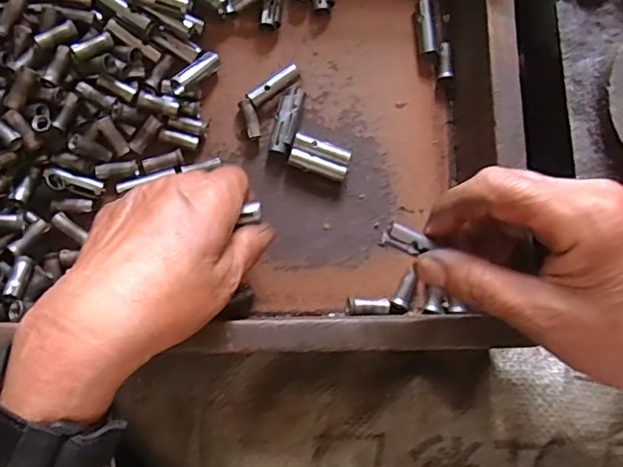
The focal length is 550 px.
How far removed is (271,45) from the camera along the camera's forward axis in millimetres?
357

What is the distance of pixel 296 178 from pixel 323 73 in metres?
0.074

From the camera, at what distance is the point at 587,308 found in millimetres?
228

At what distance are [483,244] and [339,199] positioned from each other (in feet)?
0.339

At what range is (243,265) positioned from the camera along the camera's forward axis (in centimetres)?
27.6

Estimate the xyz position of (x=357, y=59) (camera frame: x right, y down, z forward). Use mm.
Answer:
(31, -116, 364)

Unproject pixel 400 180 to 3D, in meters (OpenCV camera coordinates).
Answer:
(0.057, -0.034, 0.359)

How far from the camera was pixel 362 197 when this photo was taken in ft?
1.163

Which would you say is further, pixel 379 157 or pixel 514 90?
pixel 379 157

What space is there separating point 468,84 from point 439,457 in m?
0.228

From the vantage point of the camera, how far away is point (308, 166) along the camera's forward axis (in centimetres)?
34.1

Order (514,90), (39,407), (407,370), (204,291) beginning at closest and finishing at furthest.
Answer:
(39,407) < (204,291) < (514,90) < (407,370)

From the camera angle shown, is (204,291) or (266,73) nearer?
(204,291)

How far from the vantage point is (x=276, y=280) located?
341 mm

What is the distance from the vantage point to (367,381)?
13.81 inches

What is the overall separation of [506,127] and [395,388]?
0.552ft

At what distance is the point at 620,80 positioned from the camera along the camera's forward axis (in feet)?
1.104

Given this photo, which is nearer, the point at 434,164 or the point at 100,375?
the point at 100,375

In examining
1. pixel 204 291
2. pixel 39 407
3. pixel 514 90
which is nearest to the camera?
pixel 39 407

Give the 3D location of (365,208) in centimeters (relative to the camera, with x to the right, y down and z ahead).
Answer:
(3.4, -1.7, 35.4)

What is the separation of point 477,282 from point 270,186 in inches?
5.90

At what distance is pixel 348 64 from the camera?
14.26 inches

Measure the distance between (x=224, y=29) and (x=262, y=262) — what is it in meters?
0.156
